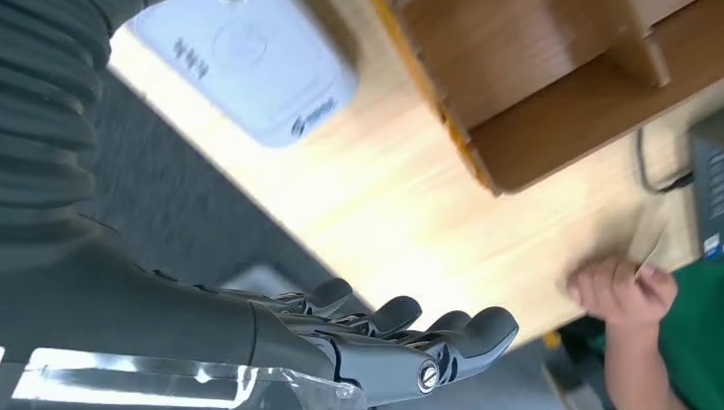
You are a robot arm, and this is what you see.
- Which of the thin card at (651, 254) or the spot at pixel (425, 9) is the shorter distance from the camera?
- The spot at pixel (425, 9)
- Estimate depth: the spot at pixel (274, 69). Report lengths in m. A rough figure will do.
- ~0.28m
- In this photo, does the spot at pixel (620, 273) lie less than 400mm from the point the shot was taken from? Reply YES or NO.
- NO
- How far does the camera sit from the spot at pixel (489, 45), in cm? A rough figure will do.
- ~25cm
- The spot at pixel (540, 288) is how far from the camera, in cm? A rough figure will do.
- ~53cm
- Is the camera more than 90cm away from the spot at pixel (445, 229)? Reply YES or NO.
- NO
